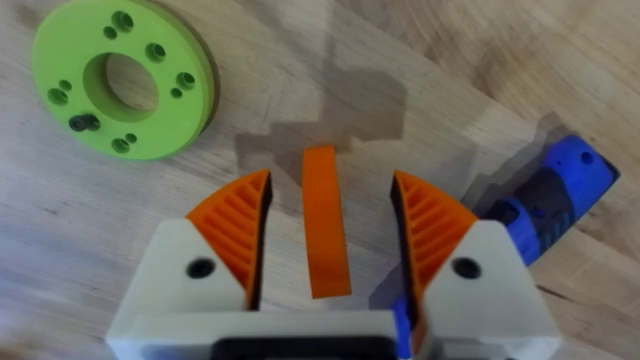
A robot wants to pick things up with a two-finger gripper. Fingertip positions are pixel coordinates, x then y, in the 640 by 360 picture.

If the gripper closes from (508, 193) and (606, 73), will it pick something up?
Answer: No

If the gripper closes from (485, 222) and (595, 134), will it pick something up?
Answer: Yes

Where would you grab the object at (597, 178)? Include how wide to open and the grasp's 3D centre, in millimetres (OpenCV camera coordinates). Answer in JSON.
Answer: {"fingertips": [[494, 233], [590, 133]], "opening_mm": 90, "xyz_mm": [146, 8, 249]}

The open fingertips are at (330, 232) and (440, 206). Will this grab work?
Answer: No

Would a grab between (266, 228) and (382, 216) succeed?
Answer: Yes

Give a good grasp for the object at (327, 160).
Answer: [[285, 230], [364, 221]]

